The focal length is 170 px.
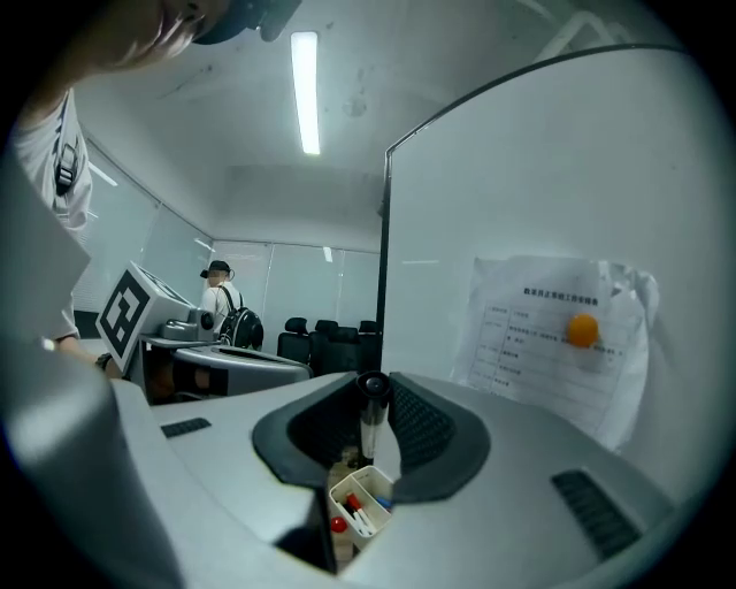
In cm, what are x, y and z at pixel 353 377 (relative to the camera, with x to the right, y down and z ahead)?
(-1.1, 5.2, 9.7)

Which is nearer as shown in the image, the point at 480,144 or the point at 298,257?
the point at 480,144

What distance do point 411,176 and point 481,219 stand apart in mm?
188

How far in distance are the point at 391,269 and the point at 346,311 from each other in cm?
244.1

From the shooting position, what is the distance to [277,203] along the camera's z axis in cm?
259.1

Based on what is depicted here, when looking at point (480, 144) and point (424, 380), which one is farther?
point (480, 144)

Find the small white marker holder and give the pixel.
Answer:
(380, 480)

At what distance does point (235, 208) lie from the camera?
242.6cm

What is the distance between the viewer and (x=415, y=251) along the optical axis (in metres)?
0.277

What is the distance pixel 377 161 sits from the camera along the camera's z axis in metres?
2.360

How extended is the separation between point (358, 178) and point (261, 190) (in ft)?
5.792

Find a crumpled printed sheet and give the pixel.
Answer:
(553, 343)

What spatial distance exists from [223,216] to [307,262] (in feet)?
6.025

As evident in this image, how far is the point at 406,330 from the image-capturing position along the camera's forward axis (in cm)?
26.9

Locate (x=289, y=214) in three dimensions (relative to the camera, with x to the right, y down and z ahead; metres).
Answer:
(-1.400, -1.298, 2.630)

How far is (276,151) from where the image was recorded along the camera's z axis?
2085 mm

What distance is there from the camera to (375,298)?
2807mm

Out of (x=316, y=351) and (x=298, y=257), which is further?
(x=298, y=257)

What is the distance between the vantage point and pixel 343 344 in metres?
1.929
